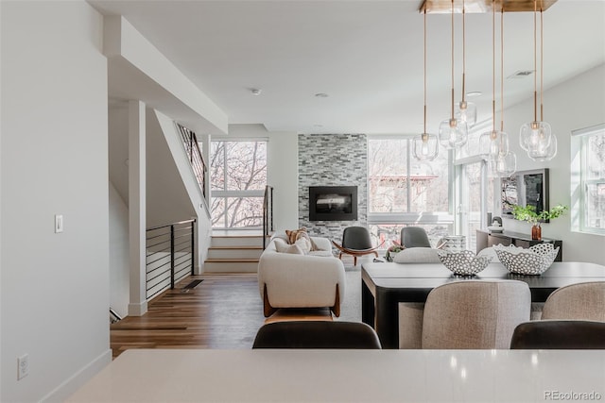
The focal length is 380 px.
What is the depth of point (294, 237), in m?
6.012
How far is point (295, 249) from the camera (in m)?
4.355
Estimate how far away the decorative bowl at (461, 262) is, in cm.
228.5
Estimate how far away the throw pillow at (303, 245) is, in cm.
551.0
